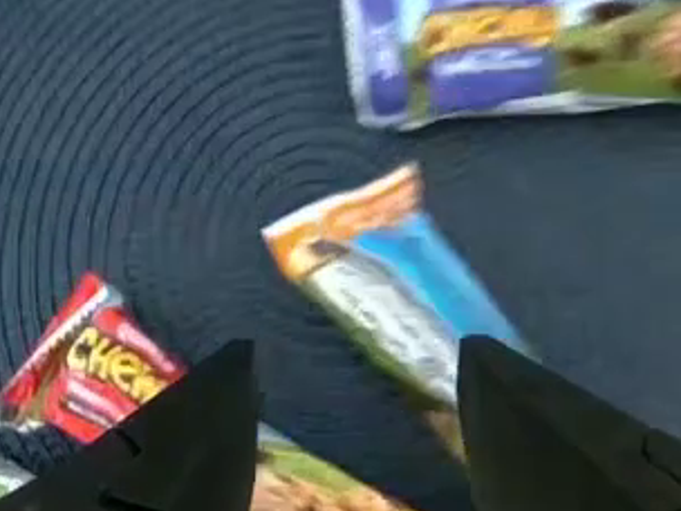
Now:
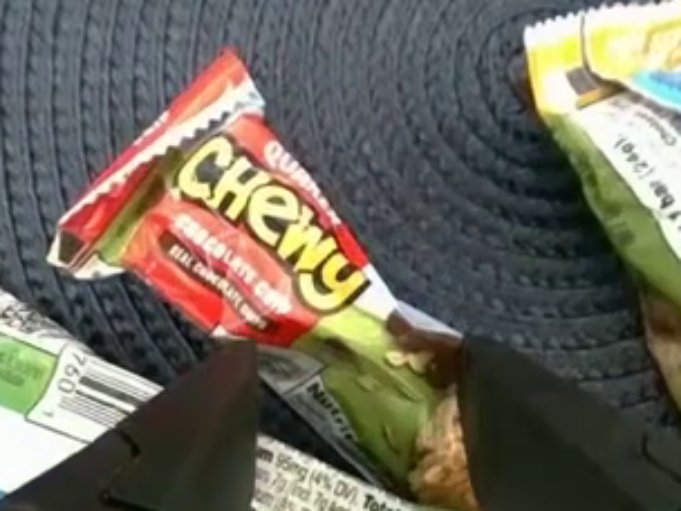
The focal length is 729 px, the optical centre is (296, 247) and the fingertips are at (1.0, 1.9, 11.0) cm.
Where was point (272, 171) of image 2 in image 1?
[124, 342]
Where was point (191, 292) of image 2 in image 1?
[85, 428]
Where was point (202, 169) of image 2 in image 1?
[80, 349]
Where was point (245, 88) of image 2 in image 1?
[105, 299]
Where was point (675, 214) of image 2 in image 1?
[381, 330]
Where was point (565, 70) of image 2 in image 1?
[308, 243]
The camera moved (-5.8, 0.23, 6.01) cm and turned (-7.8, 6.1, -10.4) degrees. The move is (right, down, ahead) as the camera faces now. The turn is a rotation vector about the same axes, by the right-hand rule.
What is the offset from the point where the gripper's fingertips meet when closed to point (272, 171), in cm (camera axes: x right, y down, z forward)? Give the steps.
Same point in image 1: (124, 342)
Lens distortion: small
Corrected for the turn = (124, 342) rotated by (7.8, -6.1, 10.4) degrees = (35, 204)
Disparity in x = 35 - 272 = -237 px
Pixels from centre = 35 - 296 = -261 px
Depth = (focal length · move right - pixels from centre · move ahead) / disparity = (729 · (-5.8) - (-261) · 6.01) / (-237) = (-4228.2 - (-1568.61)) / (-237) = -2659.59 / (-237) = 11.2 cm
Right of the camera = (x - centre x) · depth / focal length = (272 - 296) · 11.2 / 729 = -0.4 cm
Down from the camera = (y - centre y) · depth / focal length = (171 - 247) · 11.2 / 729 = -1.2 cm
From the fingertips = (right, down, depth) - fingertips = (-0.4, -1.2, 11.2) - (1.0, 1.9, 11.0) = (-1.4, -3.1, 0.2) cm
Is that point where the fingertips would close? no
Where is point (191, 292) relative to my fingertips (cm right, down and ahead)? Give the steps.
Same point in image 1: (85, 428)
Lens distortion: small
Corrected for the turn = (85, 428) rotated by (7.8, -6.1, 10.4) degrees = (-18, 282)
Disparity in x = -18 - 191 = -209 px
Pixels from centre = -18 - 296 = -314 px
Depth = (focal length · move right - pixels from centre · move ahead) / disparity = (729 · (-5.8) - (-314) · 6.01) / (-209) = (-4228.2 - (-1887.14)) / (-209) = -2341.06 / (-209) = 11.2 cm
Right of the camera = (x - centre x) · depth / focal length = (191 - 296) · 11.2 / 729 = -1.6 cm
Down from the camera = (y - centre y) · depth / focal length = (292 - 247) · 11.2 / 729 = 0.7 cm
From the fingertips = (right, down, depth) - fingertips = (-1.6, 0.7, 11.2) - (1.0, 1.9, 11.0) = (-2.6, -1.2, 0.2) cm
Is that point where the fingertips would close? maybe
